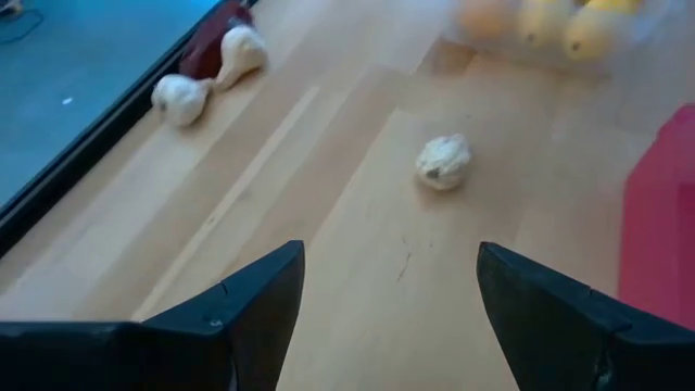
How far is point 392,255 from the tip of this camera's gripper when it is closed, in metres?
0.168

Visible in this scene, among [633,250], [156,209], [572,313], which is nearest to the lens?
[572,313]

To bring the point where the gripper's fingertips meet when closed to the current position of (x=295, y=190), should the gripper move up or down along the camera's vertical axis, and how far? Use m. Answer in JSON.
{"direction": "up", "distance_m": 0.026}

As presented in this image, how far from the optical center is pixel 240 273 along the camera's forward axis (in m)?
0.083

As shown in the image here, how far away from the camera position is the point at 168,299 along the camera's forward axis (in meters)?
0.274

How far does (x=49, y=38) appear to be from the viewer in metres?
1.974

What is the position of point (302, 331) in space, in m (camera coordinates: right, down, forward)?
(-0.035, 0.096, 0.253)

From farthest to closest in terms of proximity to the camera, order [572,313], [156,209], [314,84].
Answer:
[314,84] > [156,209] > [572,313]

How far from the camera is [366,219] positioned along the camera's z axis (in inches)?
11.43

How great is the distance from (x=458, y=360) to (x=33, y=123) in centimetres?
217.2

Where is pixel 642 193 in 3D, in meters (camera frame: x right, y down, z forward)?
(0.215, -0.004, 0.257)

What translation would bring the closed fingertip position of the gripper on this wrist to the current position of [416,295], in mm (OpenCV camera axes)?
(38, 52, 148)

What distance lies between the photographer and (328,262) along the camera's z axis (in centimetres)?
27.6

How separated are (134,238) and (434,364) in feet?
0.868

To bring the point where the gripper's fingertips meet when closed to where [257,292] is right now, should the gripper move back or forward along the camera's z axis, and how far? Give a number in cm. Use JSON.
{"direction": "back", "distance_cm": 3.4}

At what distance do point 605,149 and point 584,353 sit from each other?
0.304 m

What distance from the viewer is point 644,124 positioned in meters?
0.309

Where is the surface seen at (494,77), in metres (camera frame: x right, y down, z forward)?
(0.145, -0.122, 0.352)

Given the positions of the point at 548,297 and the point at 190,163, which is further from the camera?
the point at 190,163

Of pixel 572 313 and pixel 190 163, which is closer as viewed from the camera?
pixel 572 313

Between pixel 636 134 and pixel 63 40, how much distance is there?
261.8cm

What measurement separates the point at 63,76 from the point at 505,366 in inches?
92.74

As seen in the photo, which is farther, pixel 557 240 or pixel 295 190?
pixel 295 190

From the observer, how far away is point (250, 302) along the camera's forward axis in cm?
7.2

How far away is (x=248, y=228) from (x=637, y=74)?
0.395m

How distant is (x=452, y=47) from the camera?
37.8 cm

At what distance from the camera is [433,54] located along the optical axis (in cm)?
37.6
